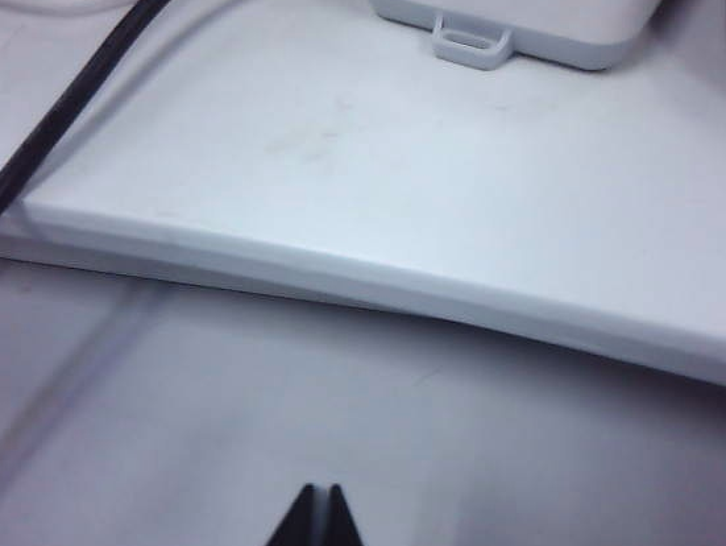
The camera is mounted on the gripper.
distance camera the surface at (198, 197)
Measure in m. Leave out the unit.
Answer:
0.154
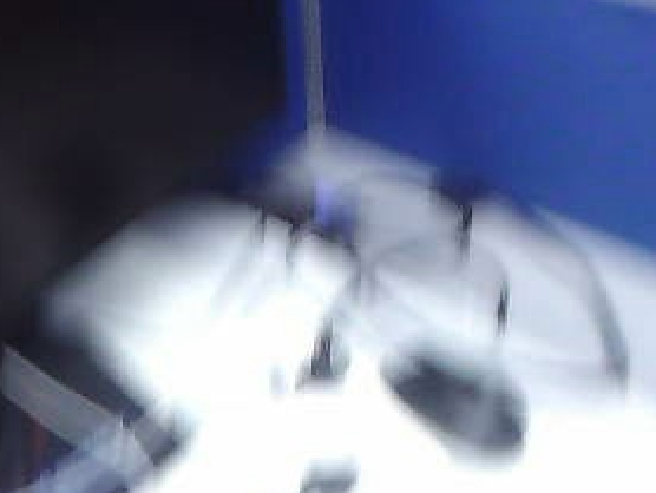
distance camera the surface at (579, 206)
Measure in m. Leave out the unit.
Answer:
0.948
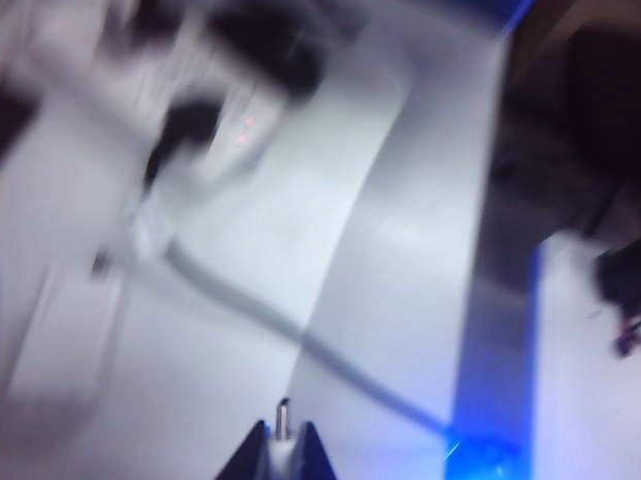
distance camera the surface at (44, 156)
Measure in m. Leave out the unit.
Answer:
0.312
